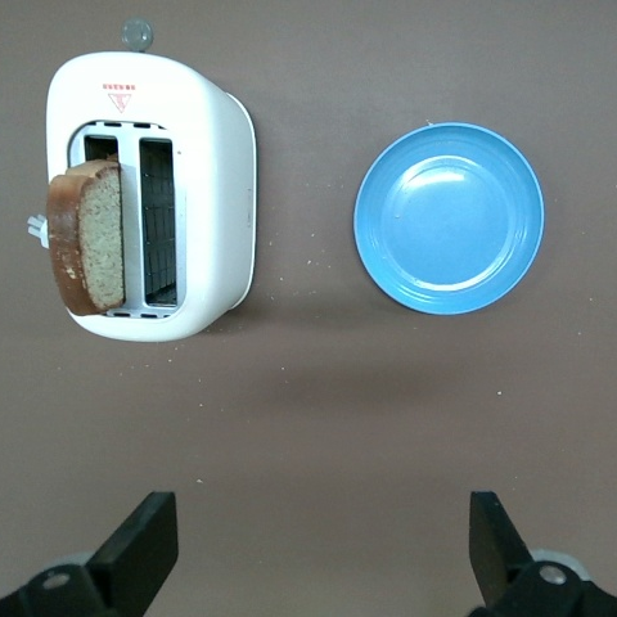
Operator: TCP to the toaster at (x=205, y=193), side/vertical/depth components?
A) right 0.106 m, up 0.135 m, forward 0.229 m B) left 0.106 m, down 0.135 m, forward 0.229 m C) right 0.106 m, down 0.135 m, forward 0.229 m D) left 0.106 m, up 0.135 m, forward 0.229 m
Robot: D
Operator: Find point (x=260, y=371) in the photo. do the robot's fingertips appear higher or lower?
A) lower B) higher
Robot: A
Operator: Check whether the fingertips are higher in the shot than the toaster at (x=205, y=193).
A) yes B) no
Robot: B
